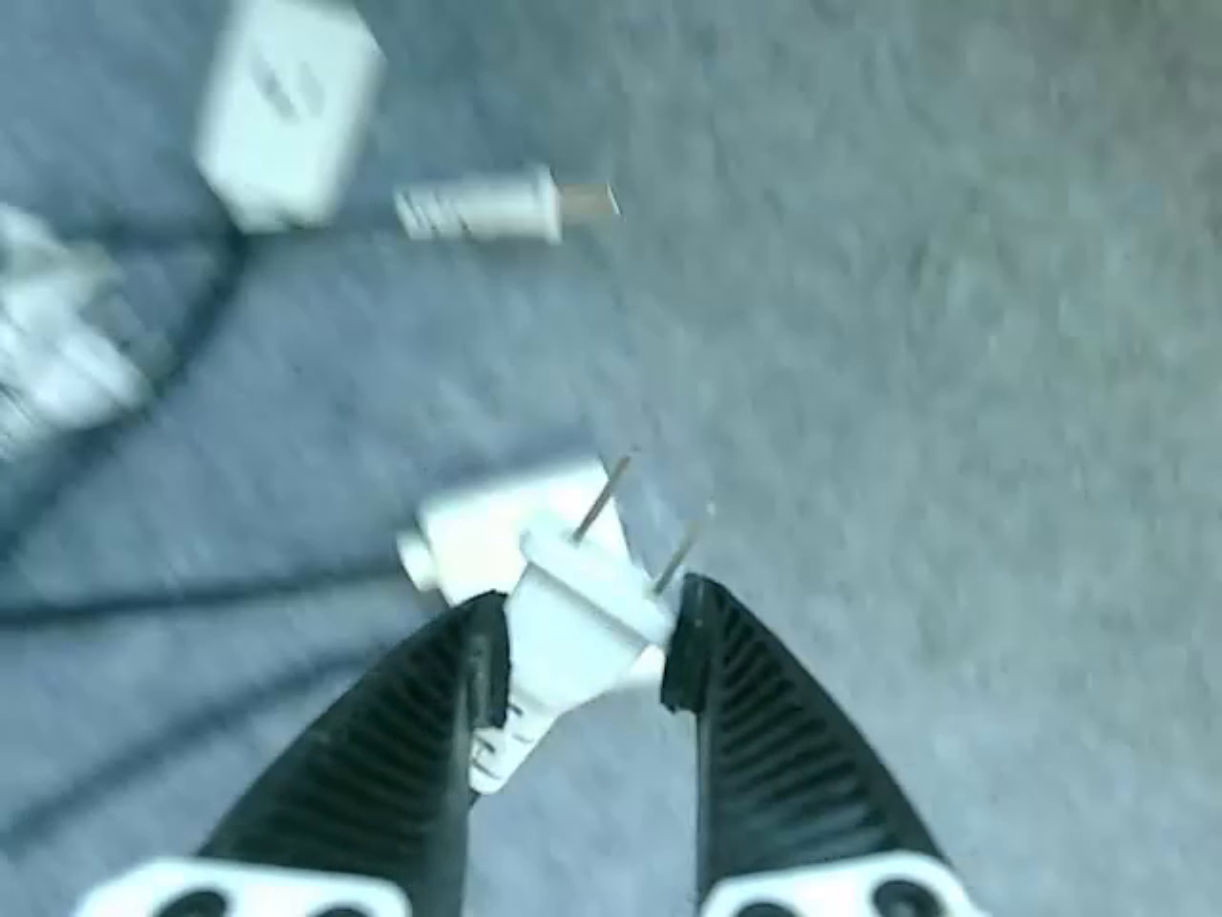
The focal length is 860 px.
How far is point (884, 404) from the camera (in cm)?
24.6
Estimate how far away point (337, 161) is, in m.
0.198
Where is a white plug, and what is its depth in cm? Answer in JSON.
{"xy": [524, 205], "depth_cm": 22.3}
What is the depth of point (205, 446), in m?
0.220
